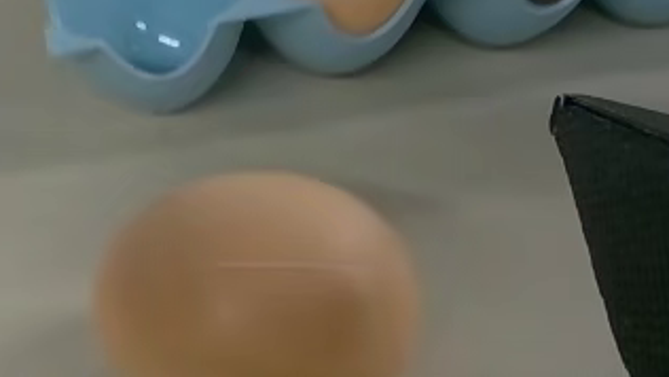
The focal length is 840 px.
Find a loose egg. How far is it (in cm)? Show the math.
Pixel: (259, 301)
Edge pixels: (96, 308), (420, 308)
Span in pixels = 420 - 96 = 324 px
Real span ≈ 5.0 cm
Distance from the camera = focal length · real span / span in pixels = 840 · 5.0 / 324 = 13.0 cm
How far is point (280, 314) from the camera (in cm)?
11.8
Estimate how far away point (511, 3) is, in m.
0.21
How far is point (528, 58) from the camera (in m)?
0.23
